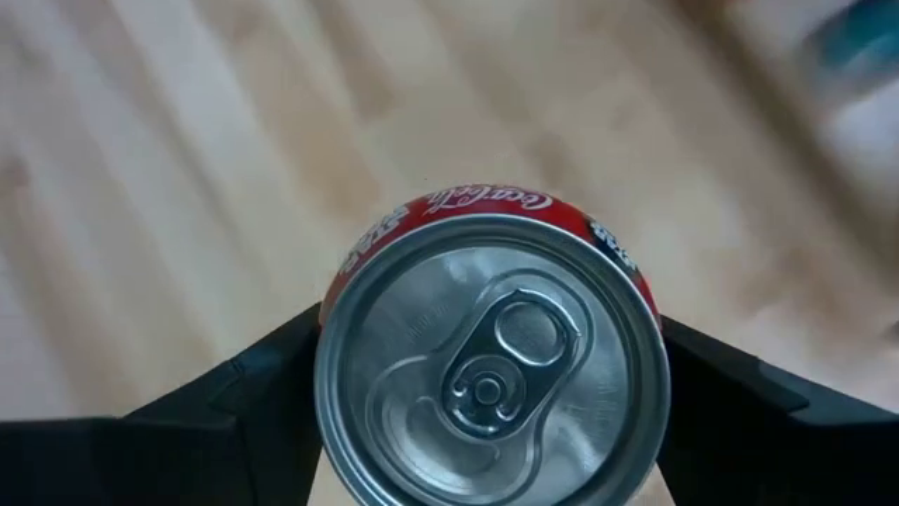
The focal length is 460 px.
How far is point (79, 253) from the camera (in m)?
0.273
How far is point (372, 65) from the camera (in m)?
0.311
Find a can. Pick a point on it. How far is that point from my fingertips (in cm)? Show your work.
Where the fingertips would meet: pixel (491, 326), depth ≈ 10.9 cm
Can: pixel (492, 363), depth ≈ 7.2 cm
Forward = object depth - fingertip depth = 7.2 - 10.9 = -3.7 cm
Right of the fingertips ≈ -0.3 cm
Down from the fingertips ≈ 0.0 cm
Straight-line distance = sqrt(forward^2 + right^2 + down^2) = sqrt((-3.7)^2 + (-0.3)^2 + 0.0^2) = 3.7 cm
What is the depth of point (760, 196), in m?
0.315
